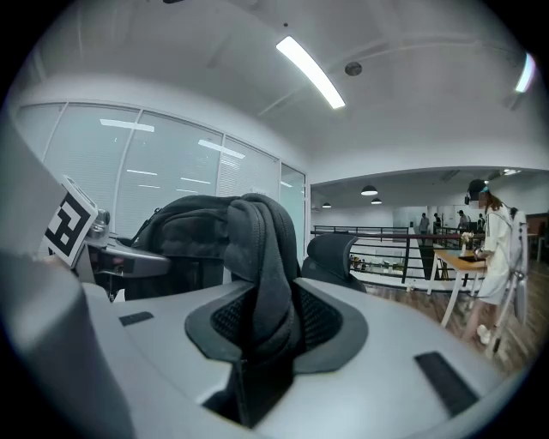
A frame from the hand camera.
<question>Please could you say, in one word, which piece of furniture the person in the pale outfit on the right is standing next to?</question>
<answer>Table</answer>
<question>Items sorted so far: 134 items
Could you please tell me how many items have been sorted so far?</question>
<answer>134 items</answer>
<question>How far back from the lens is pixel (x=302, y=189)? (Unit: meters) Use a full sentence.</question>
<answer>Pixel (x=302, y=189) lies at roughly 2.88 m from the camera.</answer>
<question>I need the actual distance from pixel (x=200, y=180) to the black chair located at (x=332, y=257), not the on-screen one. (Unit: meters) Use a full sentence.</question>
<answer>distance from pixel (x=200, y=180) to the black chair located at (x=332, y=257) is roughly 1.51 m</answer>
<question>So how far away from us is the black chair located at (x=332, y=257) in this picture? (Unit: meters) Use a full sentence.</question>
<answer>In camera coordinates, the black chair located at (x=332, y=257) has a depth of 0.53 m.</answer>
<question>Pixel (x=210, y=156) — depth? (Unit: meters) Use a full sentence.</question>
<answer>The range from the camera to pixel (x=210, y=156) is 1.39 m.</answer>
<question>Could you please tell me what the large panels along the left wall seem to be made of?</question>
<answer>Most likely glass</answer>
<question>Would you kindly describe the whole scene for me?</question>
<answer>This is a wide, round-edged view of an indoor space that looks like an office, with bright ceiling lights and large panels along the left wall. Dark fabric is draped in the middle, just beyond the pale grey gripper parts in the foreground. On the right, a person in a pale outfit stands by a wooden-topped table, with a dark railing and a few more people further back.</answer>
